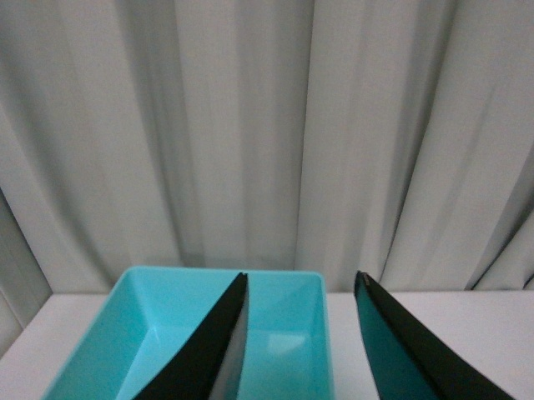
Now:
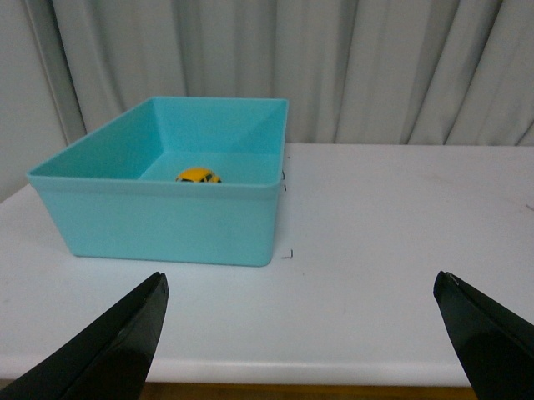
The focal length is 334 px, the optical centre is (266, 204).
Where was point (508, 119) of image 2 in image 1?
out of view
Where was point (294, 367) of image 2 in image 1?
out of view
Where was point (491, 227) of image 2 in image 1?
out of view
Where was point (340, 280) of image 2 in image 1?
out of view
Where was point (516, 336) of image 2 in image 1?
on the gripper
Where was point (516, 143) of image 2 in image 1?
out of view
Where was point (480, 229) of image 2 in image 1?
out of view
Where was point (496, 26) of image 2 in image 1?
out of view
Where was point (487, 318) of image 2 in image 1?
on the gripper
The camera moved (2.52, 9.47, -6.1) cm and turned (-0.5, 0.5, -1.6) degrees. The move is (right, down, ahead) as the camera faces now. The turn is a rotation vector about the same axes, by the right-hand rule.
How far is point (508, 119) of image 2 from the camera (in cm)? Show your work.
In image 1: out of view, so can't triangulate
Depth by eye: about 60.8 cm
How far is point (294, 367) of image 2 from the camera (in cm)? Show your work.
In image 1: out of view, so can't triangulate
Depth by eye: about 27.0 cm
